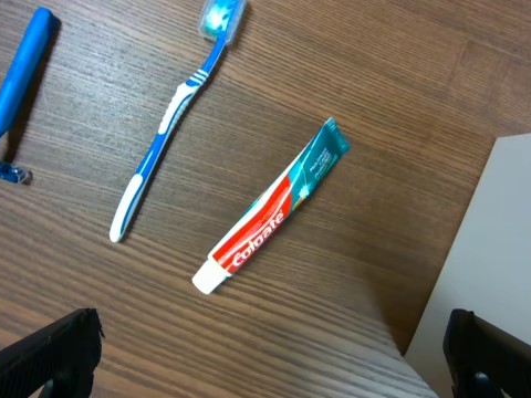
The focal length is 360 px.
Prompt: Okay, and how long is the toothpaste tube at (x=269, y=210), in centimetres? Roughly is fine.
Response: ~14 cm

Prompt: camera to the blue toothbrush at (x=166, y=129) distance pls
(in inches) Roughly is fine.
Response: ~9 in

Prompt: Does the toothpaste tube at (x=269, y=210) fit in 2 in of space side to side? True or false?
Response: true

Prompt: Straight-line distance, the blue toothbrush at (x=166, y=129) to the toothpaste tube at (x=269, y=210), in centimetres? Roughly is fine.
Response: ~9 cm

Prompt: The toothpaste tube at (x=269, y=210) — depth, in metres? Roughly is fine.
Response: ~0.24 m

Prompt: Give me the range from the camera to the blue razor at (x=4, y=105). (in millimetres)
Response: ~219 mm

